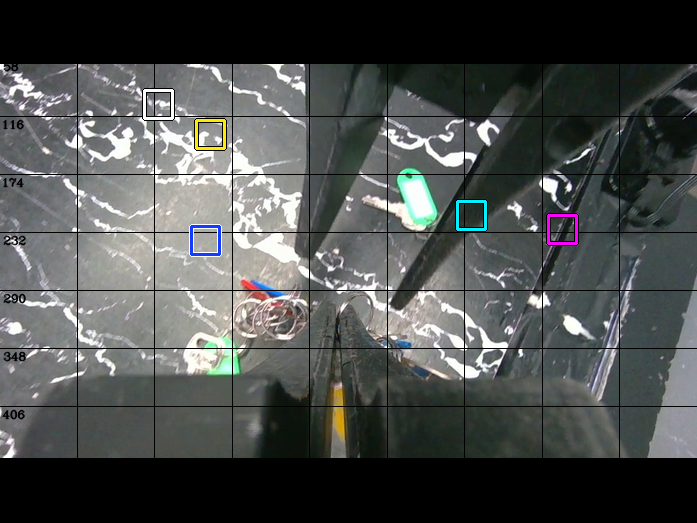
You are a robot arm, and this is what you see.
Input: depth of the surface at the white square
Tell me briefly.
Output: Depth: 27.5cm.
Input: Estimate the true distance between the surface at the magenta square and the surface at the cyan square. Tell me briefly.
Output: I get 25.5cm.
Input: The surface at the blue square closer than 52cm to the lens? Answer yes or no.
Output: yes
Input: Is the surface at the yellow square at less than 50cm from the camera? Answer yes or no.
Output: yes
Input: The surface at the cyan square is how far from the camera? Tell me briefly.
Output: Close to 10.6cm.
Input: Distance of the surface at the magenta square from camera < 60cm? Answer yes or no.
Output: yes
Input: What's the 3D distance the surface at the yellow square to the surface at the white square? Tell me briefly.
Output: Looks like 4.6cm.
